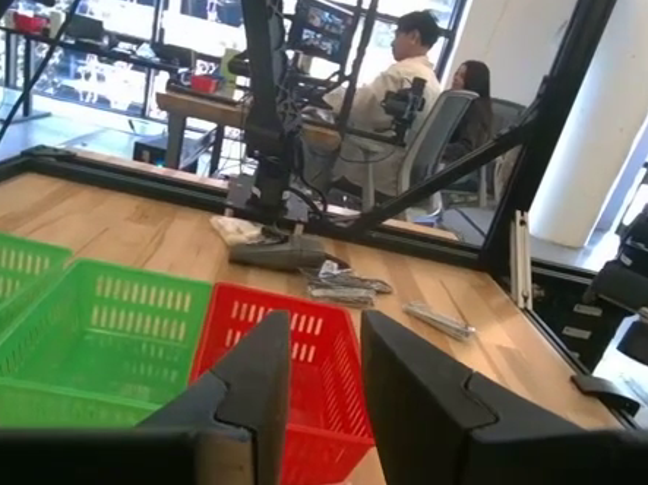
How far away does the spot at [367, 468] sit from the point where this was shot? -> 315 millimetres
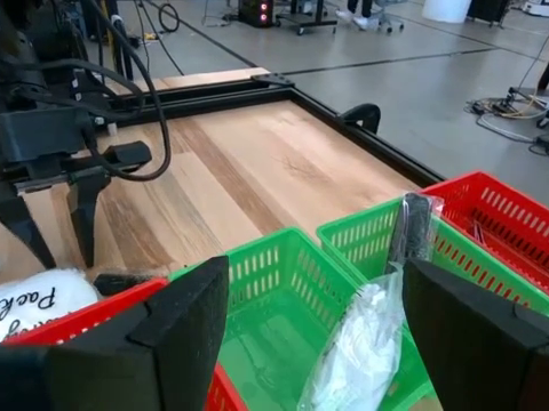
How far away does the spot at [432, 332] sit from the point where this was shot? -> 86 millimetres
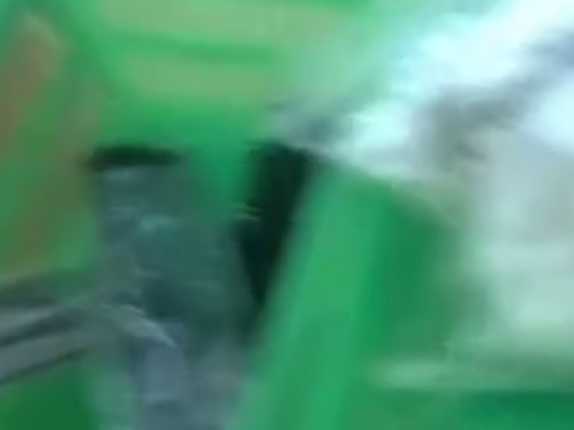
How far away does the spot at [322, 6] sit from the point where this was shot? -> 242 millimetres
